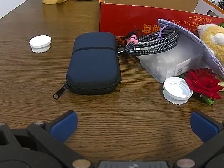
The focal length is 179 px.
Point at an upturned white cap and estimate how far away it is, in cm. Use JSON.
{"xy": [178, 90], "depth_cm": 22.4}
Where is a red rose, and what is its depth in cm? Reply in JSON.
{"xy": [203, 84], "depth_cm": 22.6}
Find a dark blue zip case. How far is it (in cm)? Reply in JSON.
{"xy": [94, 65], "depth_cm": 23.1}
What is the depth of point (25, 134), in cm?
8.1
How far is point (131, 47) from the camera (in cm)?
28.5
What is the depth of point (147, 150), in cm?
16.9
